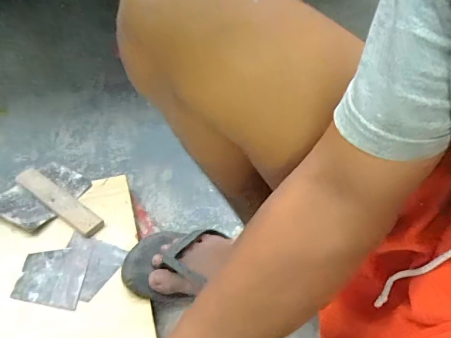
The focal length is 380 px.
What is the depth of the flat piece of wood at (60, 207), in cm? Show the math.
Edges: (23, 171), (97, 232)
Actual span ~ 16.8 cm
Span in pixels = sqrt((97 - 23)**2 + (232 - 171)**2) = 96 px
Distance from the camera = focal length * actual span / span in pixels = 380 * 16.8 / 96 = 66.5 cm
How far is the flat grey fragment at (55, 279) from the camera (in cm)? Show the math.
Edges: (23, 266), (83, 280)
Actual span ~ 9.4 cm
Span in pixels = sqrt((83 - 23)**2 + (280 - 266)**2) = 62 px
Distance from the camera = focal length * actual span / span in pixels = 380 * 9.4 / 62 = 57.6 cm
